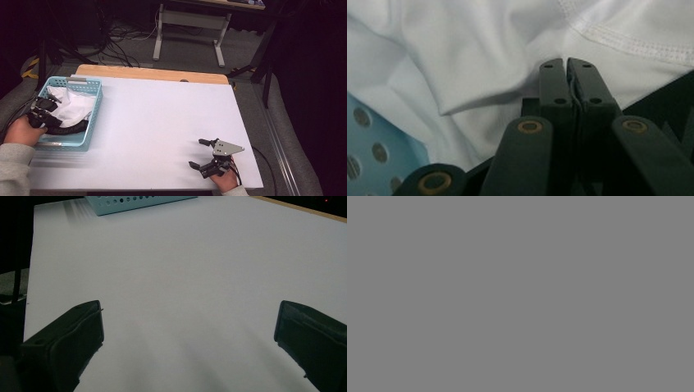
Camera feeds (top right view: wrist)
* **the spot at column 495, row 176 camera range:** 5.9 centimetres
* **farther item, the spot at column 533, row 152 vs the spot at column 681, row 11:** the spot at column 681, row 11
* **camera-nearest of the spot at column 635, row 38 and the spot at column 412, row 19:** the spot at column 635, row 38
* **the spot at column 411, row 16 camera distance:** 16.1 centimetres
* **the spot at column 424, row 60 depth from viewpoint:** 16.0 centimetres
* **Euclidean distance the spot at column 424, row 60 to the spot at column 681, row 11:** 13.3 centimetres
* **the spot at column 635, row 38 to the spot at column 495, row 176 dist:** 10.2 centimetres
